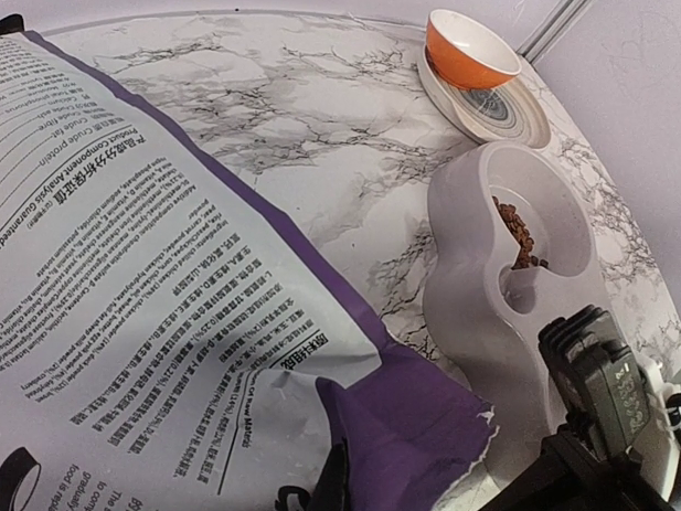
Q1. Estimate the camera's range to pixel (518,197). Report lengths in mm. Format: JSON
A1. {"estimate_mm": 325}

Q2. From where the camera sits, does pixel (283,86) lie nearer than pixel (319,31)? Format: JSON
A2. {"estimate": true}

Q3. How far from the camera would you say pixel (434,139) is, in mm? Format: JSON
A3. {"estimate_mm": 336}

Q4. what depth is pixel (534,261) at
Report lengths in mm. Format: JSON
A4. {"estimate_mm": 294}

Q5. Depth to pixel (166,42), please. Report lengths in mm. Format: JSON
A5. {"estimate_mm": 285}

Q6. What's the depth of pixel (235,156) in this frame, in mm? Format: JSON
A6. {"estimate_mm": 254}

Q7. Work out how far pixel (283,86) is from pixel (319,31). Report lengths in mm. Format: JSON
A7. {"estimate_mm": 120}

